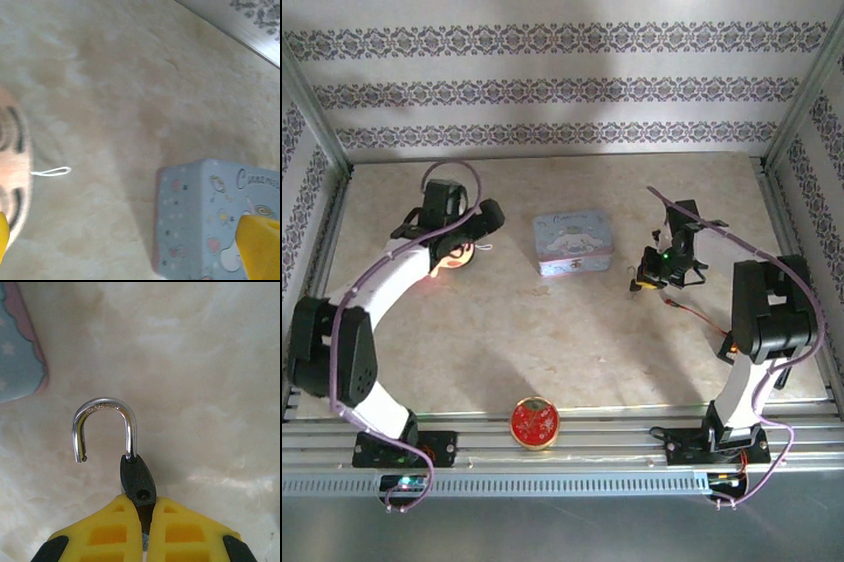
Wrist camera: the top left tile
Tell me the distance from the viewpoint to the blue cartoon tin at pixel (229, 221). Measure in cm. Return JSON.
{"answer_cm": 22.7}
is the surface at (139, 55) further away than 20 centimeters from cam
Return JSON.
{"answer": true}
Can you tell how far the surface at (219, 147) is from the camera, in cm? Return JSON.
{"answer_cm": 35.3}
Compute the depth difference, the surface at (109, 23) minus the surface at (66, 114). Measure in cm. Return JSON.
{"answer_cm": 5.3}
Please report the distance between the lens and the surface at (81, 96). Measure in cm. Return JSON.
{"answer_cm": 25.2}
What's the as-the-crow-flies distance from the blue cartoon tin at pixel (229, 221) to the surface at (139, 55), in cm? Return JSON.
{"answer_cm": 22.5}
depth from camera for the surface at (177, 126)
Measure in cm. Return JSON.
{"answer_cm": 31.7}
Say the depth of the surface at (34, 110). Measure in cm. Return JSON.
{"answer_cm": 22.1}
